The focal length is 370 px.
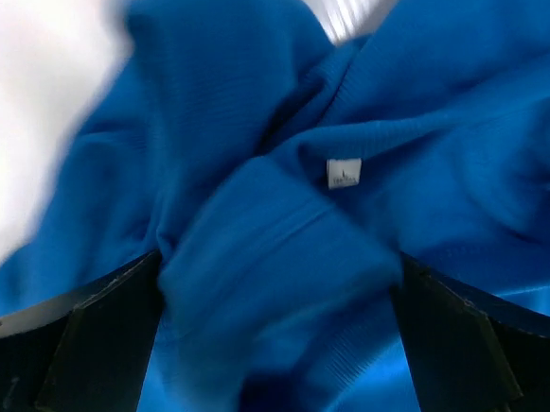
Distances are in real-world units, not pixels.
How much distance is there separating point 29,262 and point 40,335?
10.4 centimetres

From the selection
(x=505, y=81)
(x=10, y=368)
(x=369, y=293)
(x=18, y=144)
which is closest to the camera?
(x=10, y=368)

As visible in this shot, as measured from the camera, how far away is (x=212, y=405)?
129mm

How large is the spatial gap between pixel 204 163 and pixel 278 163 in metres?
0.024

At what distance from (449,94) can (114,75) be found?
11.6 centimetres

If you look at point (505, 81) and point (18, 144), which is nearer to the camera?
point (505, 81)

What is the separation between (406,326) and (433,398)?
0.026m

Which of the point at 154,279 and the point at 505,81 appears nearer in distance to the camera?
the point at 505,81

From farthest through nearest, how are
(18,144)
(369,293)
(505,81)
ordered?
1. (18,144)
2. (369,293)
3. (505,81)

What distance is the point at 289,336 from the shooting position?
0.128 m

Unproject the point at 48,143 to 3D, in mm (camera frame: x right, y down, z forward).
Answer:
(-90, -25, 148)

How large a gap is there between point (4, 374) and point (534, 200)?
159mm

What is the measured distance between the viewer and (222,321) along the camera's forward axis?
0.120 m

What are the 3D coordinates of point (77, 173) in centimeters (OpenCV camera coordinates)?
(-7.4, -1.2, 14.0)

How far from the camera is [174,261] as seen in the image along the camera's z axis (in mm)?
119

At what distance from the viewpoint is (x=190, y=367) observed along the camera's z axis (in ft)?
0.412

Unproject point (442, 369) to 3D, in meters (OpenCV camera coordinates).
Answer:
(0.046, 0.046, 0.099)

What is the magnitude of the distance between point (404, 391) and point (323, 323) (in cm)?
7.4

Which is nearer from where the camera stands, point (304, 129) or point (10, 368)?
point (10, 368)

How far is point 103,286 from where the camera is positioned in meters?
0.105

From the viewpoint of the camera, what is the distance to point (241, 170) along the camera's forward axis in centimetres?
11.1

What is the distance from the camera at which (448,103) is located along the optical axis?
0.113 m

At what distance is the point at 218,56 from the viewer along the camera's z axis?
0.350ft
